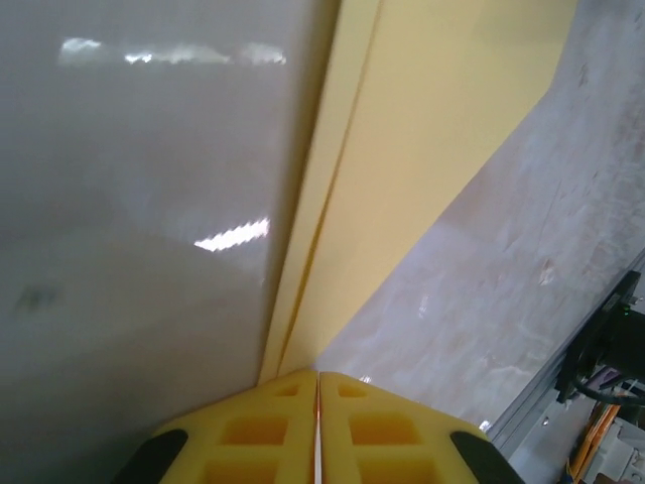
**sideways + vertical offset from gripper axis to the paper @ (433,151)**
Right by 2.8 cm, then up by 5.0 cm

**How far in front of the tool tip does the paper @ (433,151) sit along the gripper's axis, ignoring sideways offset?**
2.8 cm

